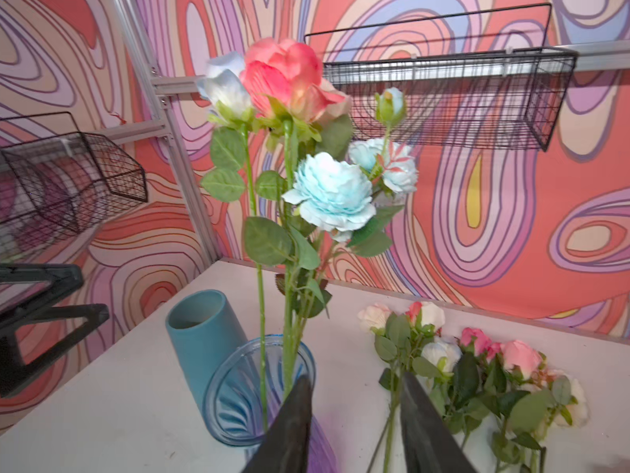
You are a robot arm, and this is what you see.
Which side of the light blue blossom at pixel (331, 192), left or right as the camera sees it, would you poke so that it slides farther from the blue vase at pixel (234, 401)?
Left.
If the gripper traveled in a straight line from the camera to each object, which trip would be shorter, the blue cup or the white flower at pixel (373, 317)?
The blue cup.
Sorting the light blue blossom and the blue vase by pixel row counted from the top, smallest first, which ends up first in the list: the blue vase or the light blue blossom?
The light blue blossom.
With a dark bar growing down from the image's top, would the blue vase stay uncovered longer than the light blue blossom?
Yes.
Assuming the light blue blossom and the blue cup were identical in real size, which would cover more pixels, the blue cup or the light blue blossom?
The light blue blossom.
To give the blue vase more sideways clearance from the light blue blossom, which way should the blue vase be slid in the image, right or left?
Left.
